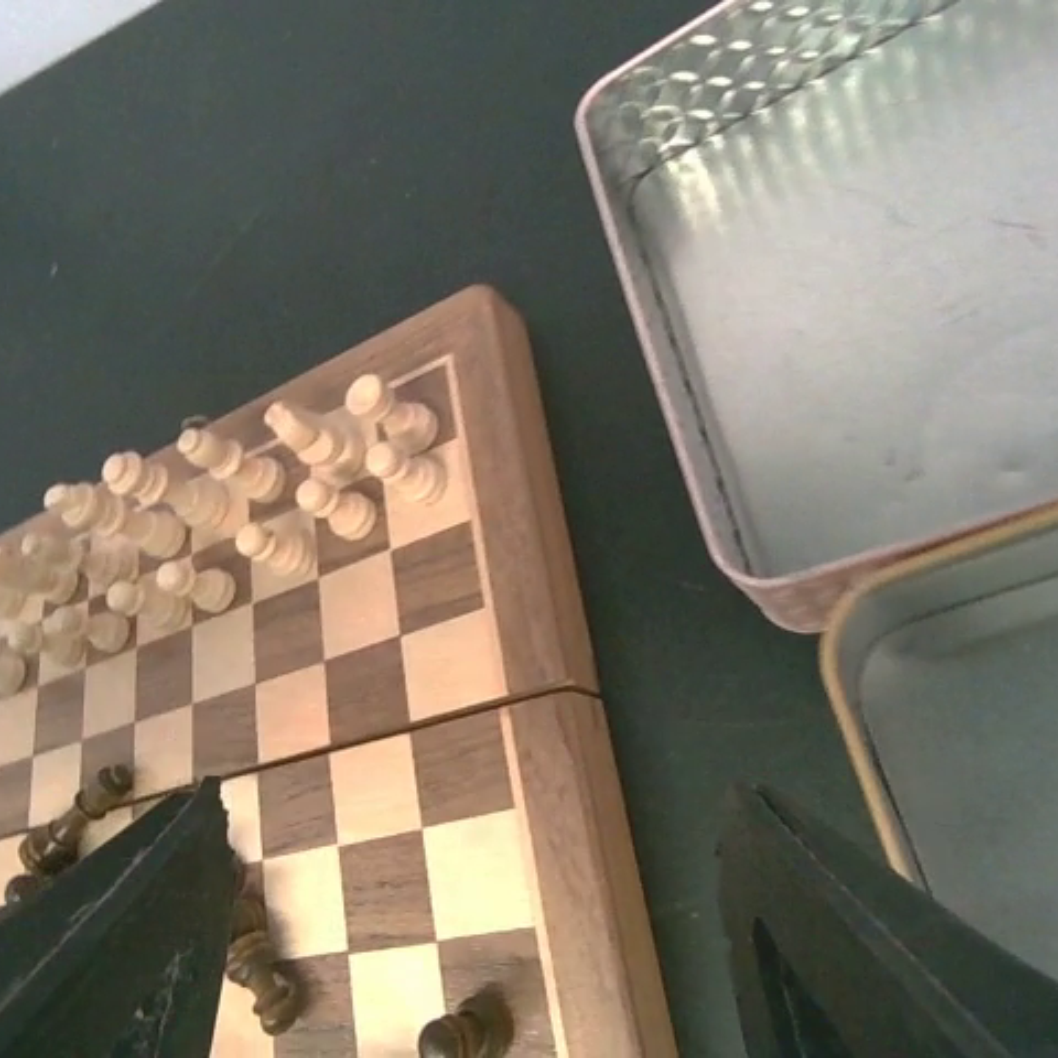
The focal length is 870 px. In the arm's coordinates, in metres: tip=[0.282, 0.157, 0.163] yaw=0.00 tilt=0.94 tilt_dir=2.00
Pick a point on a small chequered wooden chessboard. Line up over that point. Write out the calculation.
Small chequered wooden chessboard: pixel (338, 688)
Where the gripper would land: (773, 853)
Gap right in the picture ≈ -0.124 m
Gap up in the picture ≈ 0.050 m
Picture right, in the arm's axes = (cos(yaw), sin(yaw)) = (cos(0.00), sin(0.00)) = (1.000, 0.000)
Picture up, in the arm's axes = (-sin(yaw), cos(yaw)) = (0.000, 1.000)
Move = gap right × picture right + gap up × picture up = -0.124 × (1.000, 0.000) + 0.050 × (0.000, 1.000) = (-0.124, 0.050) m
Goal = tip + move = (0.282, 0.157) + (-0.124, 0.050) = (0.158, 0.207) m
Length of the move = √((-0.124)² + 0.050²) = 0.134 m
Lined up before moving (within 0.02 m)? 0.134 ≥ 0.02, so no
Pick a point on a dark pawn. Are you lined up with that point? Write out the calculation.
Dark pawn: pixel (481, 1012)
Where the gripper would land: (773, 853)
Gap right in the picture ≈ -0.070 m
Gap up in the picture ≈ -0.038 m
Picture right, in the arm's axes = (cos(yaw), sin(yaw)) = (cos(0.00), sin(0.00)) = (1.000, 0.000)
Picture up, in the arm's axes = (-sin(yaw), cos(yaw)) = (0.000, 1.000)
Move = gap right × picture right + gap up × picture up = -0.070 × (1.000, 0.000) + (-0.038) × (0.000, 1.000) = (-0.070, -0.038) m
Goal = tip + move = (0.282, 0.157) + (-0.070, -0.038) = (0.212, 0.119) m
Length of the move = √((-0.070)² + (-0.038)²) = 0.080 m
Lined up (within 0.02 m)? 0.080 ≥ 0.02, so no
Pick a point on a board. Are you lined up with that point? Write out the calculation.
Board: pixel (446, 860)
Where the gripper would land: (773, 853)
Gap right in the picture ≈ -0.084 m
Gap up in the picture ≈ -0.002 m
Picture right, in the arm's axes = (cos(yaw), sin(yaw)) = (cos(0.00), sin(0.00)) = (1.000, 0.000)
Picture up, in the arm's axes = (-sin(yaw), cos(yaw)) = (0.000, 1.000)
Move = gap right × picture right + gap up × picture up = -0.084 × (1.000, 0.000) + (-0.002) × (0.000, 1.000) = (-0.084, -0.002) m
Goal = tip + move = (0.282, 0.157) + (-0.084, -0.002) = (0.198, 0.155) m
Length of the move = √((-0.084)² + (-0.002)²) = 0.084 m
Lined up (within 0.02 m)? 0.084 ≥ 0.02, so no
